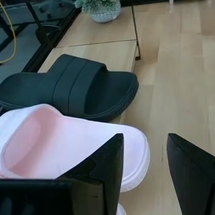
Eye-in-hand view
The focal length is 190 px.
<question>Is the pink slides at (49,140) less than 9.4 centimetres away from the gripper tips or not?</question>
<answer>No</answer>
